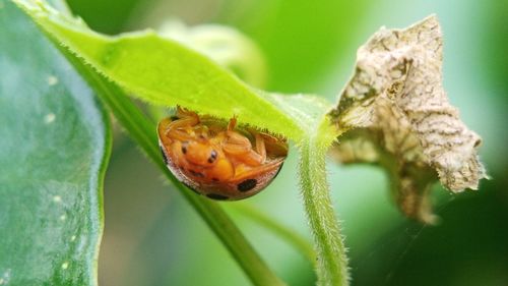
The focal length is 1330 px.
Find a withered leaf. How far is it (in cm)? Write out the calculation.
Location: (406, 117)
Opposite edges: (380, 30), (431, 221)
Size in pixels = sqrt((431 - 380)^2 + (221 - 30)^2) = 198 px
Physical size: about 1.1 cm
Depth = focal length * physical size / size in pixels = 1330 * 1.1 / 198 = 7.4 cm
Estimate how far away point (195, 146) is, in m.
0.07
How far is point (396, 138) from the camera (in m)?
0.08
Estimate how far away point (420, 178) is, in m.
0.08
